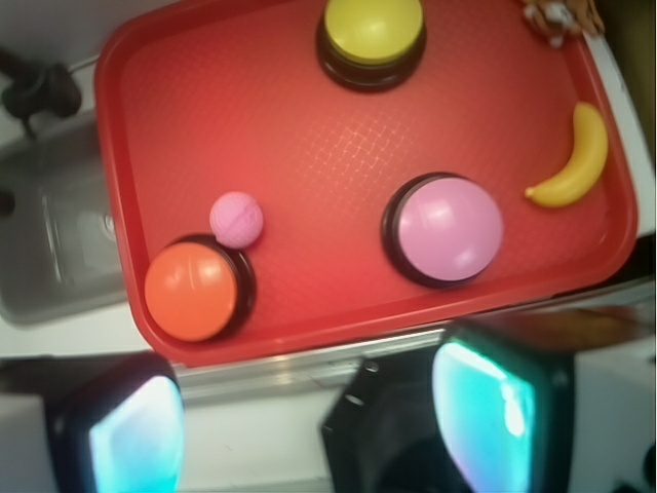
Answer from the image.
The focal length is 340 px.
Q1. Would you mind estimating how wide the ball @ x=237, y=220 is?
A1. 37 millimetres

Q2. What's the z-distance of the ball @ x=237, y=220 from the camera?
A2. 235 millimetres

